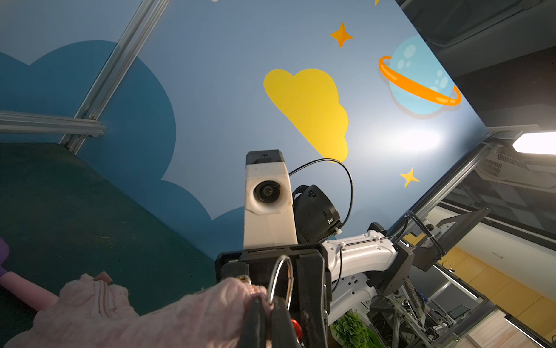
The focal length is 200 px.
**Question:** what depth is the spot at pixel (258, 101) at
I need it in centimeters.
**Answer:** ~62.5 centimeters

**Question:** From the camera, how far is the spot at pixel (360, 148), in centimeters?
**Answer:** ~67.1 centimeters

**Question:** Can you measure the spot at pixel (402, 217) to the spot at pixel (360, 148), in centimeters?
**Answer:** ~28.0 centimeters

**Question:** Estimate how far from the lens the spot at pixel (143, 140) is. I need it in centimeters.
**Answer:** ~61.5 centimeters

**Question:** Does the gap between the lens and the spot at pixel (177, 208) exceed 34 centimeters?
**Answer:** yep

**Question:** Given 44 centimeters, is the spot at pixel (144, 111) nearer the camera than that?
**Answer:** nope

